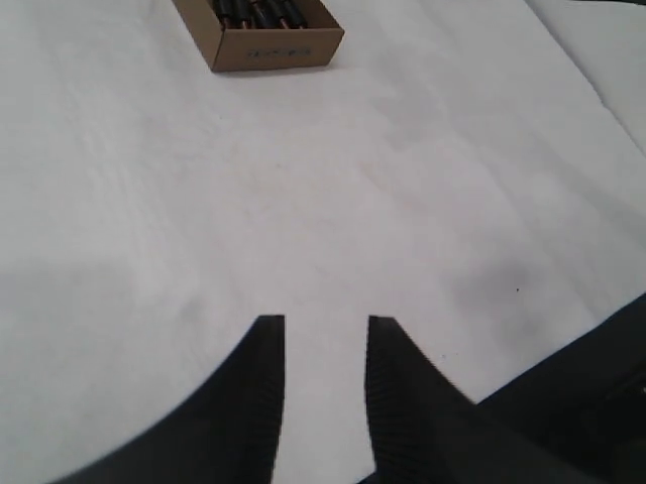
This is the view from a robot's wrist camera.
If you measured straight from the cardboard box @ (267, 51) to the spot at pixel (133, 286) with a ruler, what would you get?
approx 26.9 cm
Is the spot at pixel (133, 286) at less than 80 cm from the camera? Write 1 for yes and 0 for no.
1
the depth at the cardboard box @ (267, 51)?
About 49.9 cm.
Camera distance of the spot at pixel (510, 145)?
About 65.5 cm.
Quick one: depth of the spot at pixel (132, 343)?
About 34.6 cm.
